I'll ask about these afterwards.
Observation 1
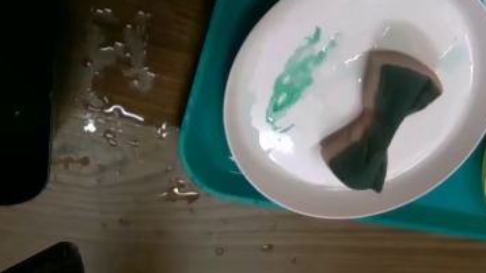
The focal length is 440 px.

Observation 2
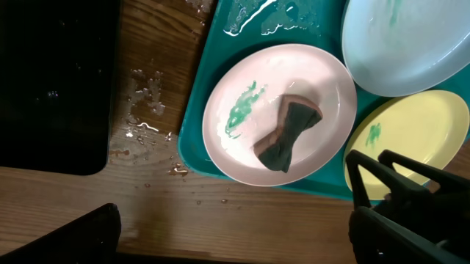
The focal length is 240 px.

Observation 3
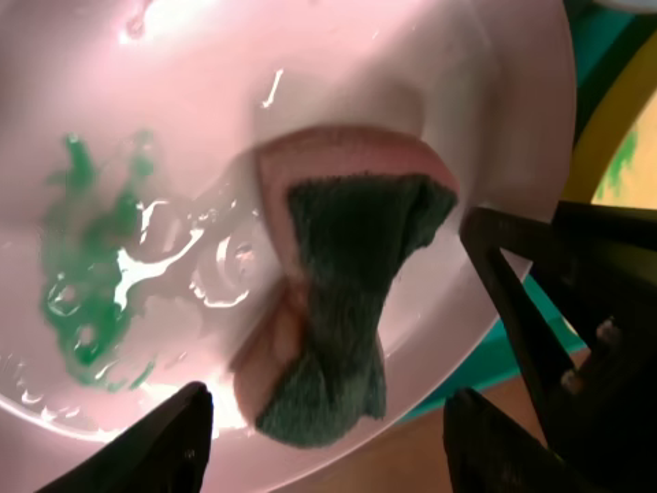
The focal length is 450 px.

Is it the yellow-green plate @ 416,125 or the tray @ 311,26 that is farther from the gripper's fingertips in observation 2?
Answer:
the yellow-green plate
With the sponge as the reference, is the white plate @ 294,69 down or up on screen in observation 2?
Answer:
up
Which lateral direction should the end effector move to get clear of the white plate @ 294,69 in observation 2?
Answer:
left
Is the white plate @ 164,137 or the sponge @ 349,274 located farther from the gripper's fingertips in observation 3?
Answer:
the white plate
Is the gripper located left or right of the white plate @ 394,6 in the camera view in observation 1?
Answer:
left
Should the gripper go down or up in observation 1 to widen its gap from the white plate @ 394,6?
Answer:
down
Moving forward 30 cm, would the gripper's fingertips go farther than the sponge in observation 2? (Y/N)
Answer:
Y
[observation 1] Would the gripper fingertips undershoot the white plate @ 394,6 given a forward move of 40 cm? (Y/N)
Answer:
N
